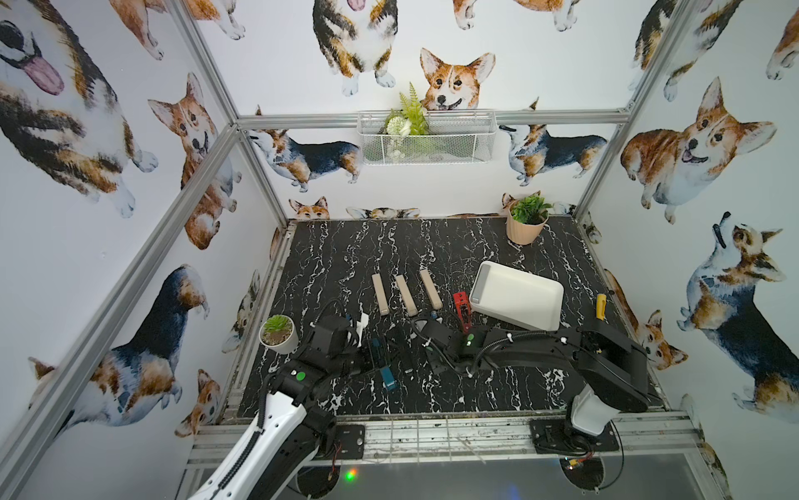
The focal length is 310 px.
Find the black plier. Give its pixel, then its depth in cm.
(406, 359), 88.5 cm
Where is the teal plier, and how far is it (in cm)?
(389, 381), 82.3 cm
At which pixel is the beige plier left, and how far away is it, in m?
(382, 298), 0.983 m
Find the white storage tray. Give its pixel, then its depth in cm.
(529, 301), 102.3 cm
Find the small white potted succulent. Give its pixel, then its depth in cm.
(279, 333), 84.8 cm
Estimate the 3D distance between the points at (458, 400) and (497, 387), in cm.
11.1
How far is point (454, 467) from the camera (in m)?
0.742
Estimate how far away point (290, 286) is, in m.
1.050
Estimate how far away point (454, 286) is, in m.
1.042
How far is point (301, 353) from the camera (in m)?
0.612
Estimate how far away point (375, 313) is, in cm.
97.9
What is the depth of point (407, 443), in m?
0.765
